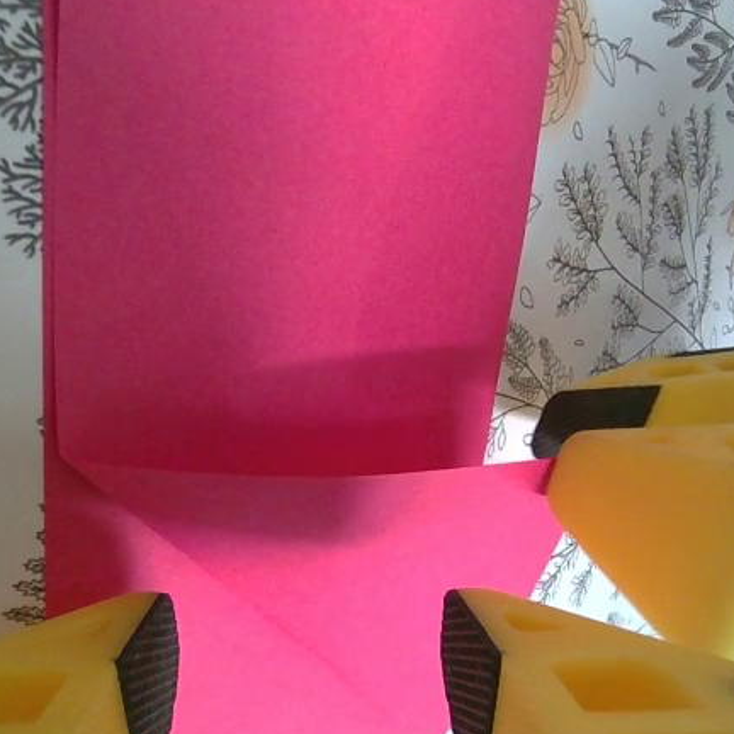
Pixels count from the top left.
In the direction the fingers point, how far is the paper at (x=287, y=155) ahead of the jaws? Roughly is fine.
Roughly 0.03 m ahead of the tips.
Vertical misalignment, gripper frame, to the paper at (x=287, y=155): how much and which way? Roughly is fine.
Should be 0.06 m up.
